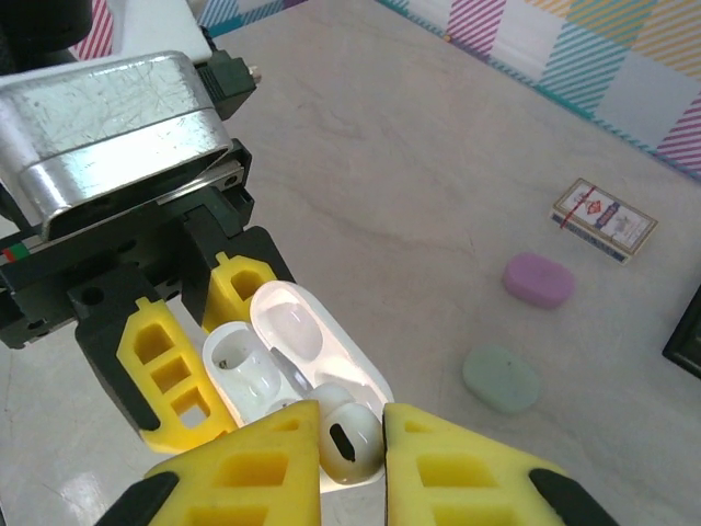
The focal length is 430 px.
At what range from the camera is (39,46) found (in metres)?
0.143

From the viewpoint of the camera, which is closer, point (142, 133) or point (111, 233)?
point (142, 133)

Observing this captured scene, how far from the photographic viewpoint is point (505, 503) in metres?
0.057

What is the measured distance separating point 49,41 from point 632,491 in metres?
0.430

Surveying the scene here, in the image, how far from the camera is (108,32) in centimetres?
61.0

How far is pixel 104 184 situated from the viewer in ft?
0.258

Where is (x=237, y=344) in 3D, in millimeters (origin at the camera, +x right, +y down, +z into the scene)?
(-36, 26, 142)

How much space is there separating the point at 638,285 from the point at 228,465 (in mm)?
454

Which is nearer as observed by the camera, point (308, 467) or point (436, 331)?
point (308, 467)

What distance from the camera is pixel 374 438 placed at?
86mm

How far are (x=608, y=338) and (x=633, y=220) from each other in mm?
132

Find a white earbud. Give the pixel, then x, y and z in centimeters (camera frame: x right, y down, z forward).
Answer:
(348, 436), at (0.1, 3.4, 8.6)

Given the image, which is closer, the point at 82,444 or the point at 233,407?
the point at 233,407

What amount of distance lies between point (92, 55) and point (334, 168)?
41.8 centimetres

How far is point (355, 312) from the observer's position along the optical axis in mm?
398

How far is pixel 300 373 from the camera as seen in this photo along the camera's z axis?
136mm

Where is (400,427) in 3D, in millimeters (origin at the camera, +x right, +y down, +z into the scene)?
(10, 30, 78)

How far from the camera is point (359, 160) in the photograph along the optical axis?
50.8 centimetres
